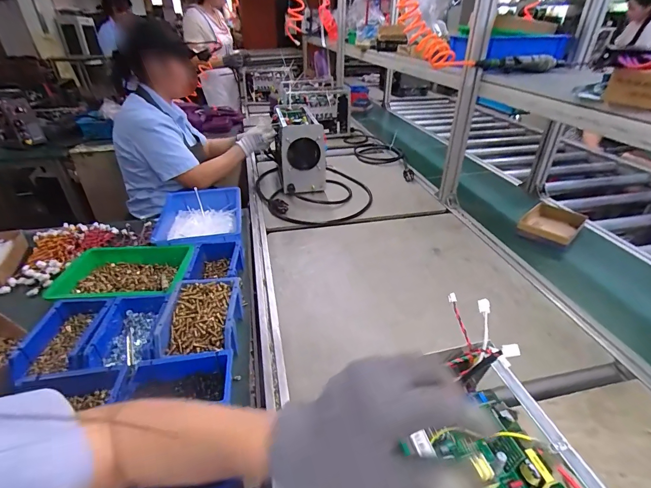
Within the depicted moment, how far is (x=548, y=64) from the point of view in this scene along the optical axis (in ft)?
3.110

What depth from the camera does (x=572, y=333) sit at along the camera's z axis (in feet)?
2.285

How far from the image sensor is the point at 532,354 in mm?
641

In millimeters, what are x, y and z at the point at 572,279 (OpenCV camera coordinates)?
(642, 92, 909)

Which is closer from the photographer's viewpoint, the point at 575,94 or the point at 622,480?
the point at 622,480

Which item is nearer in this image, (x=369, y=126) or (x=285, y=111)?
(x=285, y=111)

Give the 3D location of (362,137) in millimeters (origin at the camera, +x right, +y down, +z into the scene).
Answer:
(191, -548, 1797)

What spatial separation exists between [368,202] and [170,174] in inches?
26.56

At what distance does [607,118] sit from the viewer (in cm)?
64.7

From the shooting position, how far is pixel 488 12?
0.904m

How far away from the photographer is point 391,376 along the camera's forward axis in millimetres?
232

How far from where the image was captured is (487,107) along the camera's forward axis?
2257mm

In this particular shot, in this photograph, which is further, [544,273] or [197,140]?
[197,140]

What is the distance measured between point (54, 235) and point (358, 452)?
1.094 m

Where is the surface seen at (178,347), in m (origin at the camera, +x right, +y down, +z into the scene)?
(-0.244, 0.172, 0.583)

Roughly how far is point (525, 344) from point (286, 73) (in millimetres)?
2210

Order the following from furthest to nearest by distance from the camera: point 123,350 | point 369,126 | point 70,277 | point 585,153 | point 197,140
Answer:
point 369,126, point 585,153, point 197,140, point 70,277, point 123,350

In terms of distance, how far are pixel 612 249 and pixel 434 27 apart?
37.49 inches

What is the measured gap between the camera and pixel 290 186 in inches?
46.51

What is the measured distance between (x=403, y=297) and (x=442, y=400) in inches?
23.67

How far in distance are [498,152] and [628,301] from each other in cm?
108.4

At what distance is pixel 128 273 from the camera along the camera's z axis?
0.785 metres

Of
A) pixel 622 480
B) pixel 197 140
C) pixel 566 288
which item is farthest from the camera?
pixel 197 140
